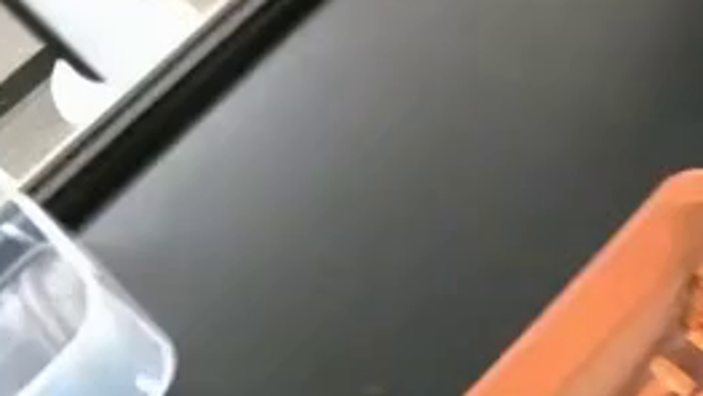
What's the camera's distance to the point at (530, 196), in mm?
424 mm

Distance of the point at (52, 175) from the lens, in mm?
508 mm

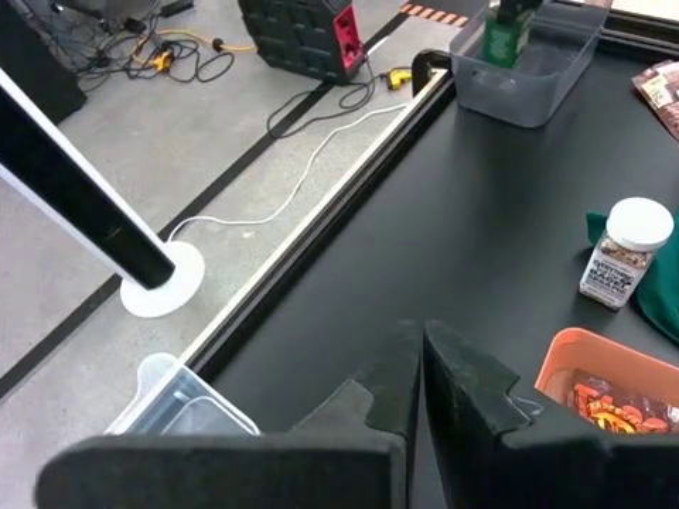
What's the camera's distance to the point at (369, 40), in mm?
2230 mm

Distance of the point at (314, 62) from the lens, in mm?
2080 mm

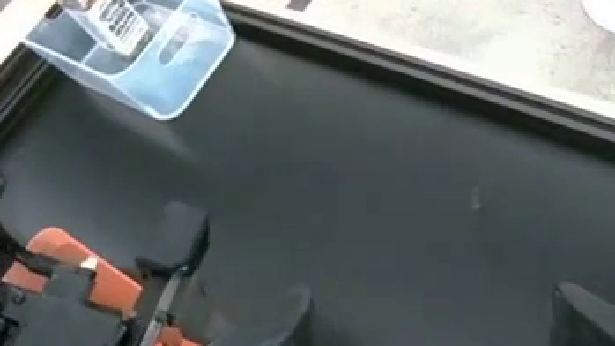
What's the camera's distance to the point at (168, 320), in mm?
306 mm

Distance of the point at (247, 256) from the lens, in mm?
493 mm

